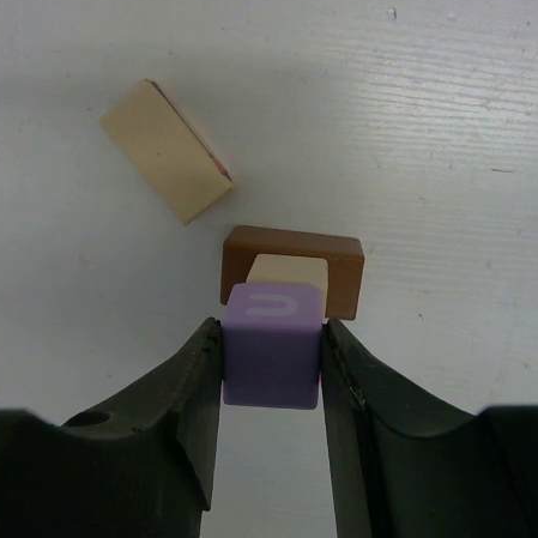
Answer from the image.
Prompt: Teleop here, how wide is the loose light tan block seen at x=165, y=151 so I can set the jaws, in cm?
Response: roughly 3.1cm

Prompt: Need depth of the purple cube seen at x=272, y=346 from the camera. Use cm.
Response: roughly 13.3cm

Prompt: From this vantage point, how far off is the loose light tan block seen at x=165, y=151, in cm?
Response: roughly 20.5cm

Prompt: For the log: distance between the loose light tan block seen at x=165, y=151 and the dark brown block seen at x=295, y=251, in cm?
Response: roughly 7.1cm

